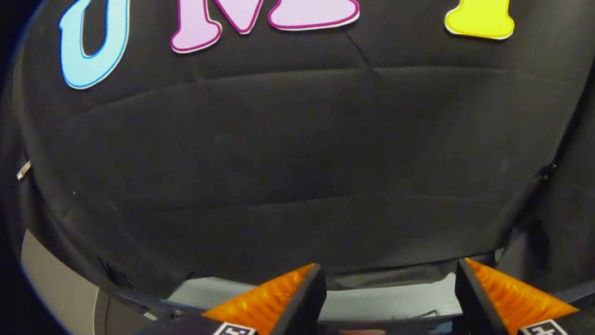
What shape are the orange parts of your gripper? They are roughly triangular, tapering to a point toward the middle.
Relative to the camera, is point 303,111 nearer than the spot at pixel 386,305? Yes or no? Yes.
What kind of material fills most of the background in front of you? Dark, black fabric-like sheeting.
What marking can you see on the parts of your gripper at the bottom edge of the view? There are black-and-white square patterns, like printed markers, partly visible on them.
